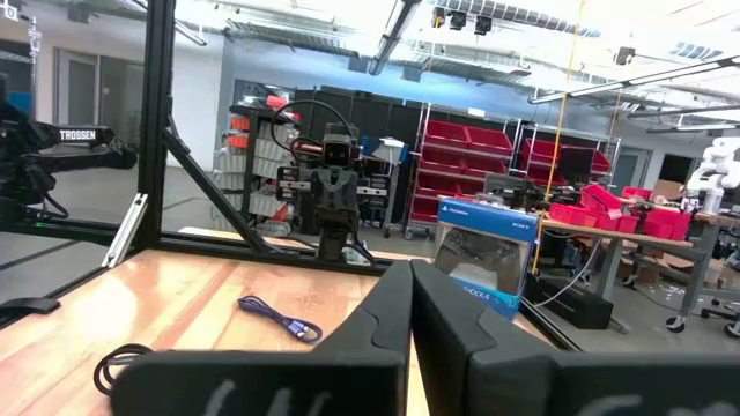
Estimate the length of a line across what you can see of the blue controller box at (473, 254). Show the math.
Real span ≈ 15.8 cm
Edges: (436, 245), (526, 268)
Span in the image = √((526 - 436)² + (268 - 245)²) = 93 px
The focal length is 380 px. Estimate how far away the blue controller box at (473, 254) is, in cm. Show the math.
Distance = focal length × real span / span in the image = 380 × 15.8 / 93 = 64.6 cm
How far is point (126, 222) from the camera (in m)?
0.654
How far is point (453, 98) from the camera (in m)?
5.002
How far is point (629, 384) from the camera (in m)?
0.035
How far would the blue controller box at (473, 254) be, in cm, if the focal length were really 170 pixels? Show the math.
Distance = focal length × real span / span in the image = 170 × 15.8 / 93 = 28.9 cm
